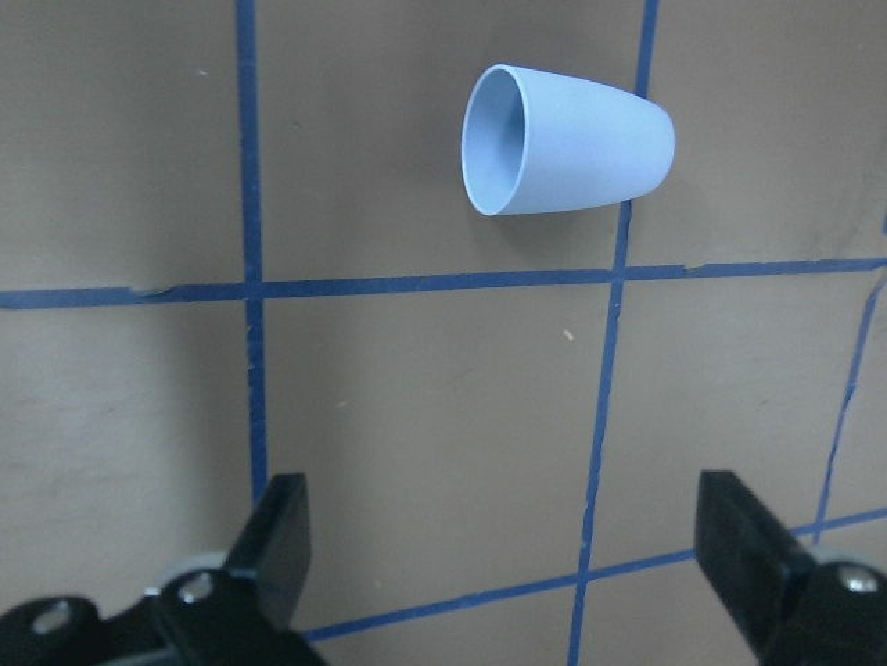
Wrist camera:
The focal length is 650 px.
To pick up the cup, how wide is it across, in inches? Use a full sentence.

The width of the cup is 2.7 in.

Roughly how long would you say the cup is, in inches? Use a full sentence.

The true length of the cup, not its pixel size, is 4.7 in.

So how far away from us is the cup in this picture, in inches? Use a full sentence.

From the lens, the cup is about 12.8 in away.

